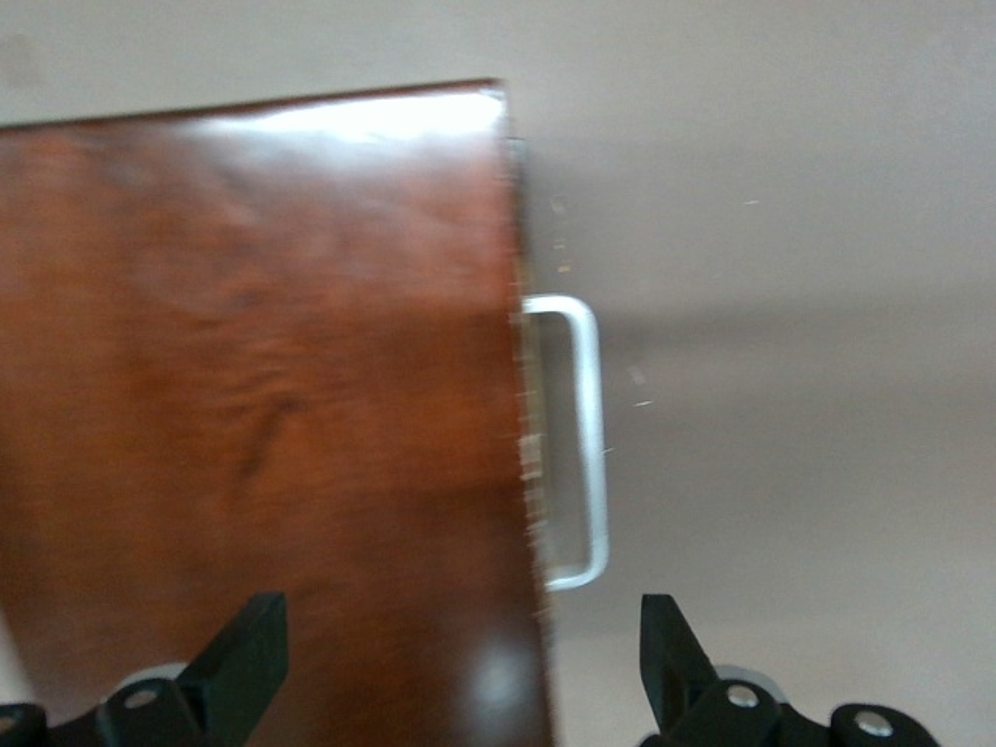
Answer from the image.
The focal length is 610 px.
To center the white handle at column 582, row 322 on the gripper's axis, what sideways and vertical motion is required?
0.070 metres to the right / 0.080 metres up
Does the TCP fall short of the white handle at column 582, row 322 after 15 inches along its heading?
Nope
